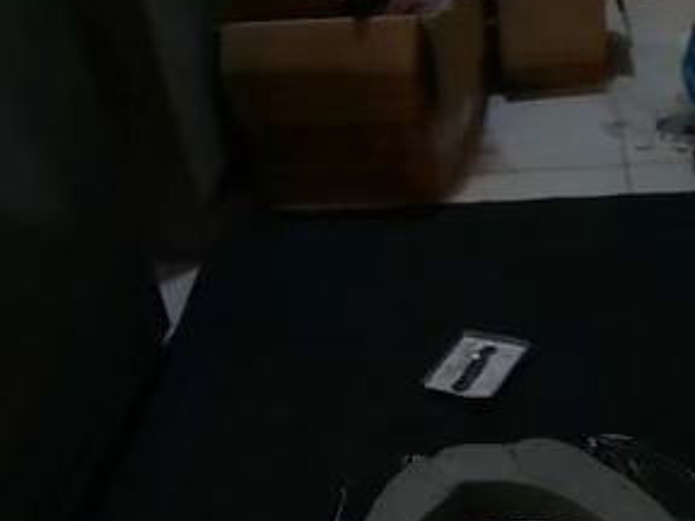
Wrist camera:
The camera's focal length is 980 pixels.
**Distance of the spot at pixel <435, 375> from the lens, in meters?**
Its depth is about 1.391 m.

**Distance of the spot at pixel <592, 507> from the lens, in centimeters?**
Roughly 7.0 cm from the viewpoint.

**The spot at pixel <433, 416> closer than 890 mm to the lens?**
no

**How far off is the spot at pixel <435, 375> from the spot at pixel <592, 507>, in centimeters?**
Around 133.4 cm, point to point.

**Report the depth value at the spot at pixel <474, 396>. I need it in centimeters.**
I'd estimate 133.2 cm.

